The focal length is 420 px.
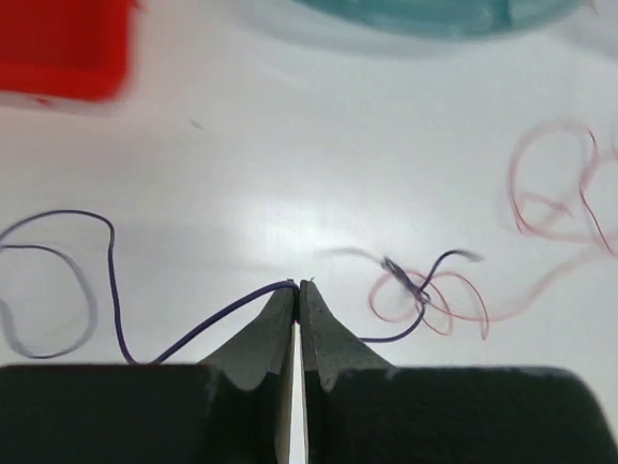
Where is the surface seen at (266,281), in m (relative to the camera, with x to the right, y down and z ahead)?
(-0.033, 0.037, 0.307)

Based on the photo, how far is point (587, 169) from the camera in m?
0.366

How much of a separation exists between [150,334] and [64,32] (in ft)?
0.680

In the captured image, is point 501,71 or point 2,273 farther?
point 501,71

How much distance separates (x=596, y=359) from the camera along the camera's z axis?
373 mm

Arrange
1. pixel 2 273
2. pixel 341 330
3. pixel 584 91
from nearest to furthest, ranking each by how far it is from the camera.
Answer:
1. pixel 341 330
2. pixel 2 273
3. pixel 584 91

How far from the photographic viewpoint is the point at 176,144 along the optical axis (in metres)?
0.289

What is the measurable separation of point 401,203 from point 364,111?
0.244 ft

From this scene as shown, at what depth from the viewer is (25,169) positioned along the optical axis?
0.269 metres

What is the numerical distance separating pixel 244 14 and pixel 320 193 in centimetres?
13.7

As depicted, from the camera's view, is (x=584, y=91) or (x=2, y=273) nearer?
(x=2, y=273)

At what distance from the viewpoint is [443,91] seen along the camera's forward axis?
1.093 feet

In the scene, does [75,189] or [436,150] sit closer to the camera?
[75,189]

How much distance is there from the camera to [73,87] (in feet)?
0.669

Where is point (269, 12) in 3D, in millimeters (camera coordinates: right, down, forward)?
(-29, -156, 301)

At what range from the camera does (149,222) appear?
0.941 feet

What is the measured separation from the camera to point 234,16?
29.6 cm

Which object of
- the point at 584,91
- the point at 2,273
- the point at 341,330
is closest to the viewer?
the point at 341,330

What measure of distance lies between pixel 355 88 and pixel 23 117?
228 millimetres

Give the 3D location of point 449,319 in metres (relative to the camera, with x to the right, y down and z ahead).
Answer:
(0.112, 0.072, 0.341)

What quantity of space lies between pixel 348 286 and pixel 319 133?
0.117 meters

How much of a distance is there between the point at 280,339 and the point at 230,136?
0.232 m

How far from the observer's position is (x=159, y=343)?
0.291 meters
